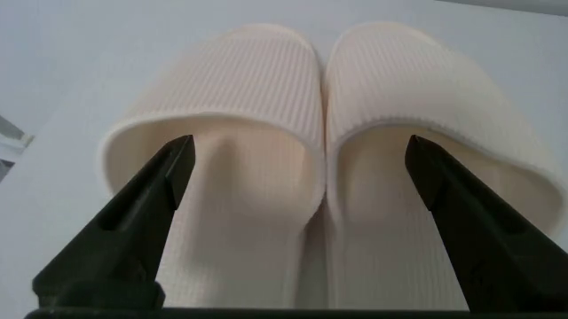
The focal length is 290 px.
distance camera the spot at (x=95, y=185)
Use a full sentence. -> The z-distance from the camera to the spot at (x=95, y=185) is 0.179 meters.
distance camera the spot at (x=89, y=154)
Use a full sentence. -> The z-distance from the camera to the spot at (x=89, y=154) is 0.192 meters.
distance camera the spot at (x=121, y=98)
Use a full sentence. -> The z-distance from the camera to the spot at (x=121, y=98) is 0.218 meters.
